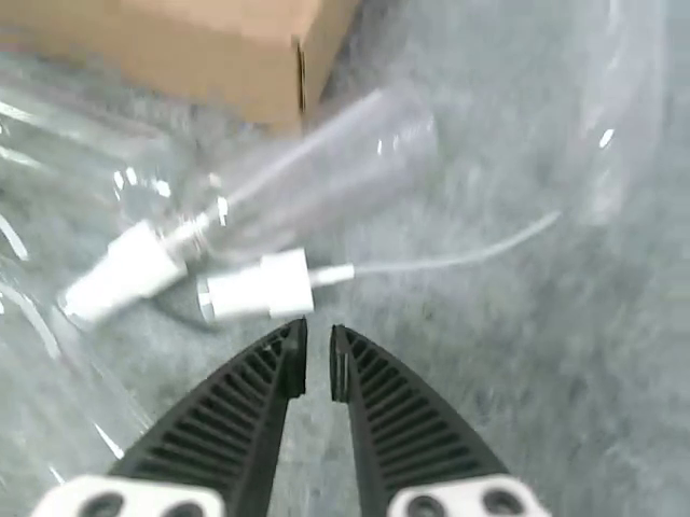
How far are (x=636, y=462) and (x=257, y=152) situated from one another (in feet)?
0.638

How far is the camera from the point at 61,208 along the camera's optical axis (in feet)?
0.664

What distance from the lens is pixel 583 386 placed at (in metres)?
0.188

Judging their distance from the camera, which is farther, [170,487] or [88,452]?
[88,452]

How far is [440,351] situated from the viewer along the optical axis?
0.190 metres

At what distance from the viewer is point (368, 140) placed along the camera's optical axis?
218 millimetres

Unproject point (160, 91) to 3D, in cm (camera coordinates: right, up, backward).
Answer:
(-8.8, 7.6, -22.0)

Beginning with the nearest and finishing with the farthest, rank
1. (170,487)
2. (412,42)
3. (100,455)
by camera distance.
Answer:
1. (170,487)
2. (100,455)
3. (412,42)

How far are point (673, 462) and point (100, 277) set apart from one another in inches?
8.72

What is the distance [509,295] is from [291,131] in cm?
11.7

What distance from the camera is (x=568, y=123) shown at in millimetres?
225

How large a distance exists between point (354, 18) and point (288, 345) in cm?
18.3

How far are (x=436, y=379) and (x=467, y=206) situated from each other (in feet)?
0.247

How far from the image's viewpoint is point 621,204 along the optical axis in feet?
0.699

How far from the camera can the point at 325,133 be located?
21.8 cm

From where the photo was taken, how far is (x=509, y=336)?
193 mm

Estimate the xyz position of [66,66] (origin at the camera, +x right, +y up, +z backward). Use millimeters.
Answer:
(-133, 89, -224)

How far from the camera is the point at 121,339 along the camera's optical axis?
0.608 feet

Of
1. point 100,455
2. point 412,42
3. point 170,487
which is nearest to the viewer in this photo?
point 170,487

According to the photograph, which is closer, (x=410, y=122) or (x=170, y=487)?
(x=170, y=487)

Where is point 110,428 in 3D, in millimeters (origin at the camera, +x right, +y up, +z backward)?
(-88, -61, -175)

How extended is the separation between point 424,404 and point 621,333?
0.131 metres
